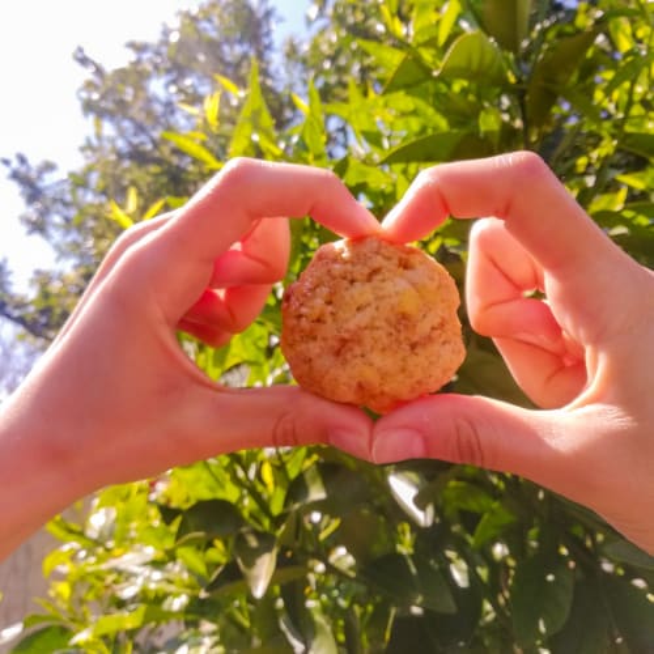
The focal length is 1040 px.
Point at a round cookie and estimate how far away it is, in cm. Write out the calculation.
Pixel: (372, 325)
Endpoints: (283, 315), (459, 332)
Span in pixels = √((459 - 283)² + (332 - 315)²) = 177 px
True span ≈ 6.5 cm
Distance from the camera = focal length · true span / span in pixels = 1040 · 6.5 / 177 = 38.2 cm
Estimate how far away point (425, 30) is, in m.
0.495
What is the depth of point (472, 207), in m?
0.379
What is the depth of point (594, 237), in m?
0.358
